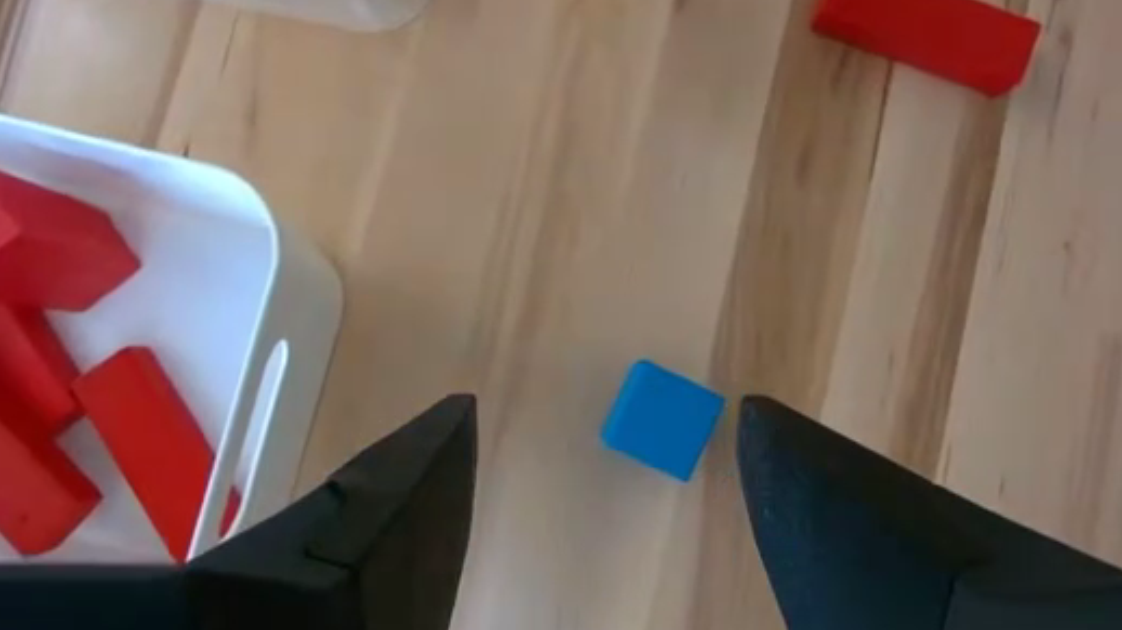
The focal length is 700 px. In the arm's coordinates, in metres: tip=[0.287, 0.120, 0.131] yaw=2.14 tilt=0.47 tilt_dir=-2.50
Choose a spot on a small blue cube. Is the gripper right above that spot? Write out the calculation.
Small blue cube: pixel (663, 418)
Where the gripper would land: (603, 413)
Error right in the image ≈ 0.019 m
Error up in the image ≈ -0.002 m
Image right, in the arm's axes = (cos(yaw), sin(yaw)) = (cos(2.14), sin(2.14)) = (-0.539, 0.842)
Image up, in the arm's axes = (-sin(yaw), cos(yaw)) = (-0.842, -0.539)
Move = error right × image right + error up × image up = 0.019 × (-0.539, 0.842) + (-0.002) × (-0.842, -0.539) = (-0.009, 0.017) m
New position = tip + move = (0.287, 0.120) + (-0.009, 0.017) = (0.278, 0.137) m
Length of the move = √((-0.009)² + 0.017²) = 0.019 m
Lined up (within 0.02 m)? 0.019 < 0.02, so yes
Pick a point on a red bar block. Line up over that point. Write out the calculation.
Red bar block: pixel (14, 245)
Where the gripper would land: (603, 413)
Error right in the image ≈ -0.173 m
Error up in the image ≈ 0.050 m
Image right, in the arm's axes = (cos(yaw), sin(yaw)) = (cos(2.14), sin(2.14)) = (-0.539, 0.842)
Image up, in the arm's axes = (-sin(yaw), cos(yaw)) = (-0.842, -0.539)
Move = error right × image right + error up × image up = -0.173 × (-0.539, 0.842) + 0.050 × (-0.842, -0.539) = (0.051, -0.173) m
New position = tip + move = (0.287, 0.120) + (0.051, -0.173) = (0.338, -0.053) m
Length of the move = √(0.051² + (-0.173)²) = 0.180 m
Lined up already (within 0.02 m)? 0.180 ≥ 0.02, so no
